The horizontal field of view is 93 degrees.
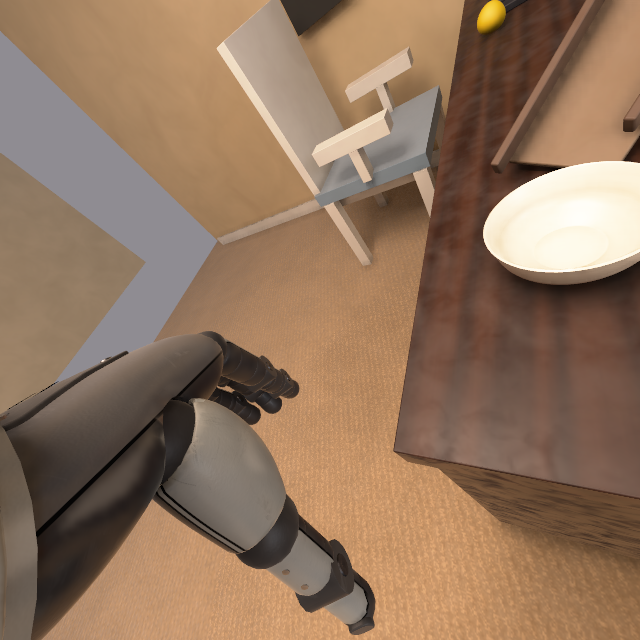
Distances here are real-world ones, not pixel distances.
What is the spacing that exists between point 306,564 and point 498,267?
1.317 feet

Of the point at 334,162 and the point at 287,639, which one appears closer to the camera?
the point at 287,639

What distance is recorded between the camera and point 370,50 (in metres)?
1.55

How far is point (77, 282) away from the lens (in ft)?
13.10

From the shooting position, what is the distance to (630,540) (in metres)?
0.49

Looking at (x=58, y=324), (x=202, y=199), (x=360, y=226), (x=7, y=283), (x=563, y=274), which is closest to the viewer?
(x=563, y=274)

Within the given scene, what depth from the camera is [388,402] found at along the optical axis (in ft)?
3.89

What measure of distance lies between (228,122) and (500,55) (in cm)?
189.8

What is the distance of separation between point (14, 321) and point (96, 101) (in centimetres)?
277.3

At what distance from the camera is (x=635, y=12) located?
383mm

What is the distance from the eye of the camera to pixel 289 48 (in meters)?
1.34

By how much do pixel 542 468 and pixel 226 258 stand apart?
3.02 meters

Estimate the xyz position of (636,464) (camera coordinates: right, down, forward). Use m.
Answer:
(0.236, 0.108, 0.226)

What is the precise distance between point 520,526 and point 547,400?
2.445 feet

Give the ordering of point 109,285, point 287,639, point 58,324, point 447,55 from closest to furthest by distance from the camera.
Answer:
point 287,639 → point 447,55 → point 58,324 → point 109,285

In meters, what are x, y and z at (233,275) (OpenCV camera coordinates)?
(-0.756, -0.389, 2.651)

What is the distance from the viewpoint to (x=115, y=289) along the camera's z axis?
4.34 m

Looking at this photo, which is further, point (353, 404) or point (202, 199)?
point (202, 199)

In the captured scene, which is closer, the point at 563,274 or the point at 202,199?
the point at 563,274

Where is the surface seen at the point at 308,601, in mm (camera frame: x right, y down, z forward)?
(-3, 83, 89)

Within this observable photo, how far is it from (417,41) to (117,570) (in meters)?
2.93

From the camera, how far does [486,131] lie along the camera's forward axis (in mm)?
561

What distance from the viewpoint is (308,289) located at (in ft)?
6.28
